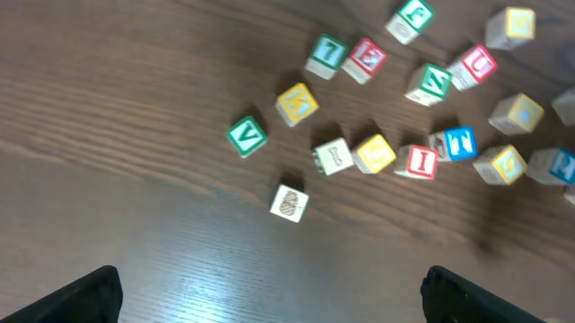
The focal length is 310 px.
Q: Quick one: fingertip distance to the blue block at <459, 145>? Use a full sentence.
A: The straight-line distance between the gripper tips and the blue block at <459, 145> is 0.308 m.
